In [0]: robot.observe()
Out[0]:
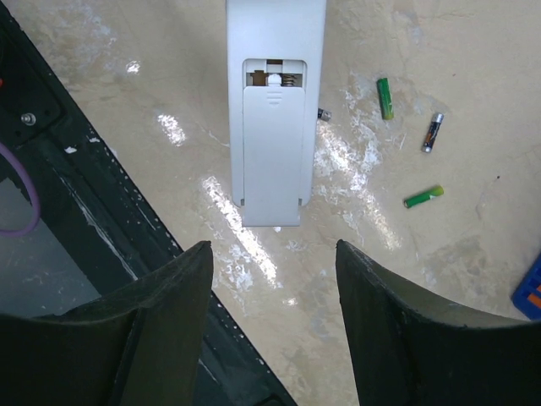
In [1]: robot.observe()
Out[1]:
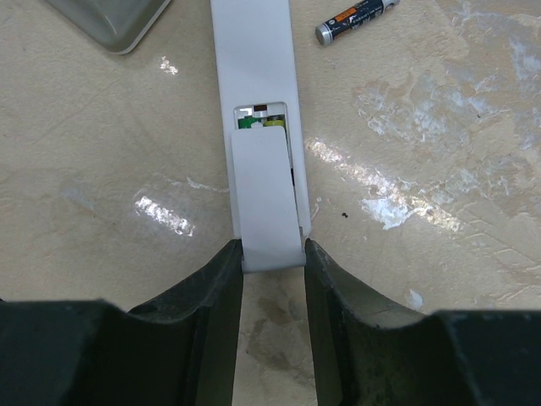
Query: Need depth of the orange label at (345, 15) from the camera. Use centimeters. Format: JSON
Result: {"value_cm": 15.7}
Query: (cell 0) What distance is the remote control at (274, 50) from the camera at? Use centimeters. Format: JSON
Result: {"value_cm": 11.9}
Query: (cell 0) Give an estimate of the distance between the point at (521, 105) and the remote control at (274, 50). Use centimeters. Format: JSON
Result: {"value_cm": 36.6}
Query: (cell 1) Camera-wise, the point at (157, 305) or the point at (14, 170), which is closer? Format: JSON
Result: {"value": "point at (157, 305)"}
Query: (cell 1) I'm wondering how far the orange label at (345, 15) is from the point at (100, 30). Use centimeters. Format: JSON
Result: {"value_cm": 11.4}
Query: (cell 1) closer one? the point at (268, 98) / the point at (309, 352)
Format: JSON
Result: {"value": "point at (268, 98)"}
